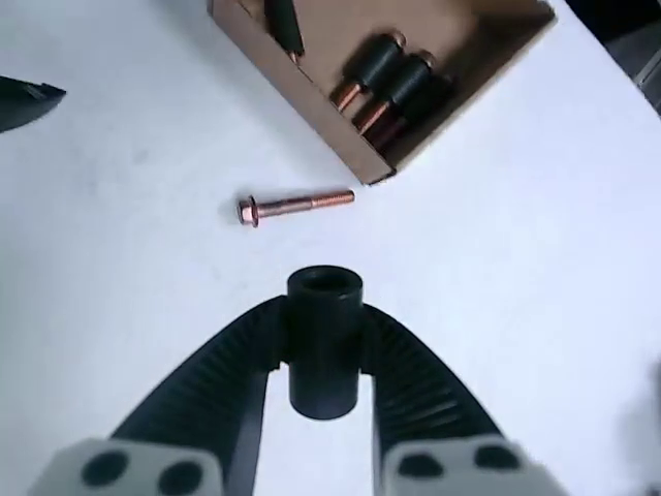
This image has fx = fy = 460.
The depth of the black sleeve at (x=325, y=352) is 12.5 centimeters.
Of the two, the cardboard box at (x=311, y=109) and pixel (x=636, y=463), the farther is pixel (x=636, y=463).
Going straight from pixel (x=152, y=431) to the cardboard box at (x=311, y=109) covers 22.8 centimeters.
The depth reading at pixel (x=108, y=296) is 26.3 centimeters.
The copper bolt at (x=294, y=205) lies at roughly 28.6 centimeters from the camera.
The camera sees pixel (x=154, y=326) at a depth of 26.8 centimeters.
